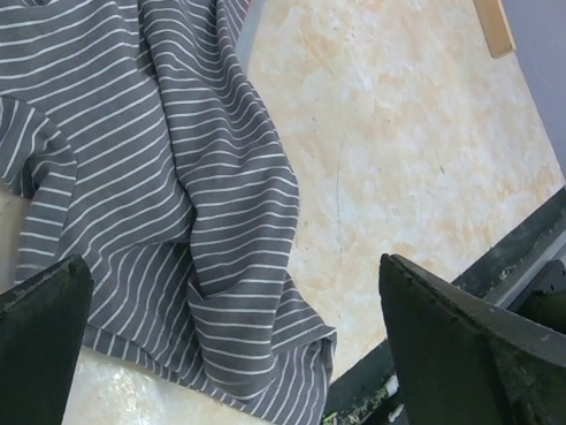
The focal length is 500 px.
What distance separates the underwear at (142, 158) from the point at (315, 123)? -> 0.161 metres.
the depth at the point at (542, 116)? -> 0.715 metres.
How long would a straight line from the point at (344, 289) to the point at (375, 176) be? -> 0.098 metres.
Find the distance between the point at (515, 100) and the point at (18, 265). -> 0.591 metres.
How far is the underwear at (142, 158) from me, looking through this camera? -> 0.215 metres.
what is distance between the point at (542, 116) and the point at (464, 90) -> 0.259 metres.
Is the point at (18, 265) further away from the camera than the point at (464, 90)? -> No.
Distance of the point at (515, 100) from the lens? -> 0.613 metres.
